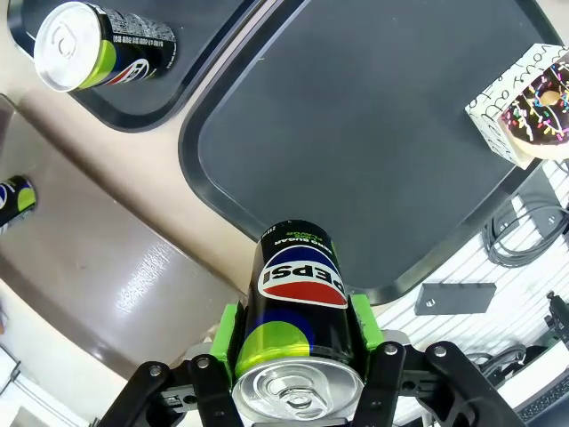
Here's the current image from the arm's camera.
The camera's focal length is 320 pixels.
> Pick the farther one: the spot at pixel column 84, row 356 or the spot at pixel column 280, row 294.
The spot at pixel column 84, row 356.
> What's the distance from my viewpoint to the spot at pixel column 497, row 337? (Unit: m) No need to be exact.
0.54 metres.
> Need the farther of the spot at pixel column 490, row 139 and the spot at pixel column 140, row 287 from the camera.
The spot at pixel column 140, row 287.
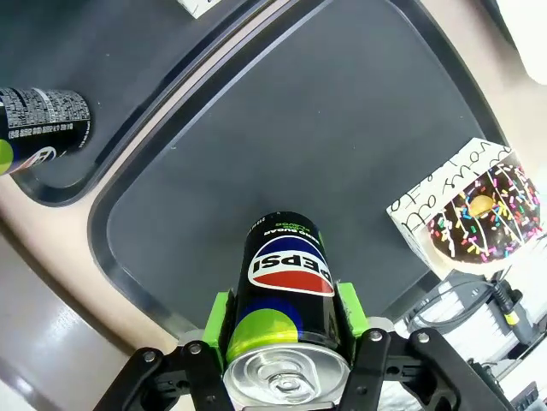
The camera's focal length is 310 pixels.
> Pick the farther one: the spot at pixel column 26, row 257 or the spot at pixel column 432, row 260.
The spot at pixel column 26, row 257.
> What's the distance from my viewpoint to the spot at pixel column 522, row 319? (Unit: m) No need to be exact.
0.45 metres.
> Need the farther of the spot at pixel column 190, row 373 and the spot at pixel column 242, row 101 from the camera.
The spot at pixel column 242, row 101.
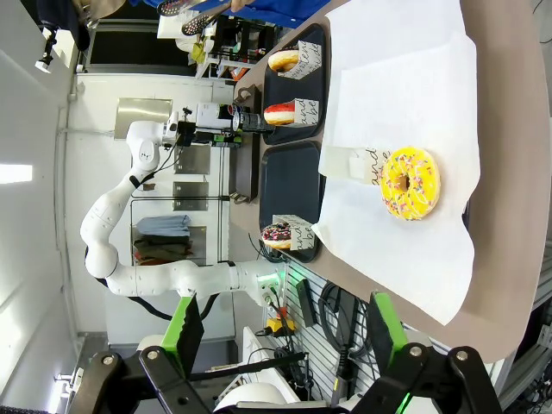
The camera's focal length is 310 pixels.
> Pick the farther one: the spot at pixel column 228, row 288 or the spot at pixel column 313, row 210.
The spot at pixel column 228, row 288.
> What's the distance from my viewpoint to the spot at pixel column 48, row 348? (Unit: m) No need to be exact.
2.89 metres.
> Need the farther of the spot at pixel column 184, row 101 and the spot at pixel column 243, row 125 from the camera.
The spot at pixel column 184, row 101.
